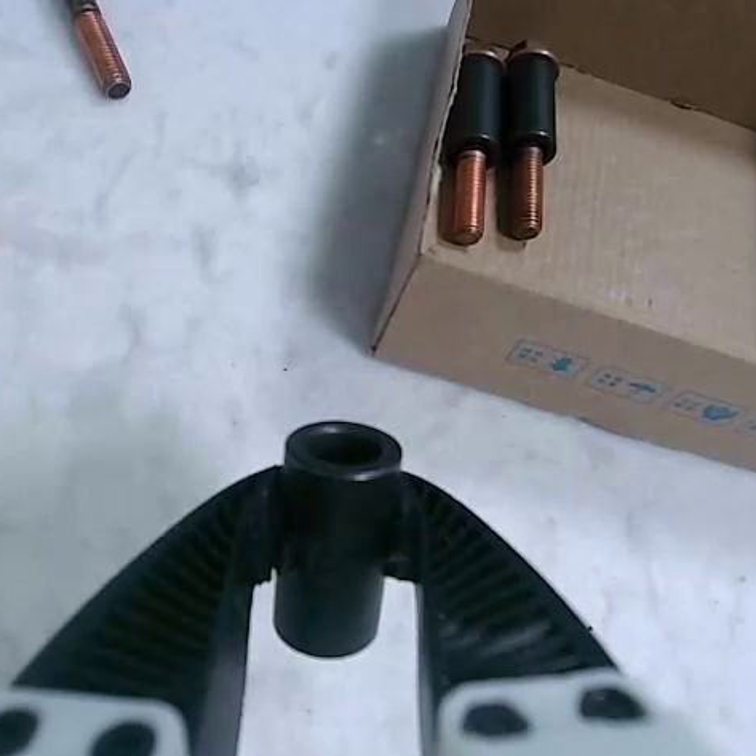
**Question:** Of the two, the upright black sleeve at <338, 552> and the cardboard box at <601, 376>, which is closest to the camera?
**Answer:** the upright black sleeve

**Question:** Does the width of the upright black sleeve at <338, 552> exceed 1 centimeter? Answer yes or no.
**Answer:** yes

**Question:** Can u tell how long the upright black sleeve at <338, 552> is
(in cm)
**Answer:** approx. 4.2 centimeters

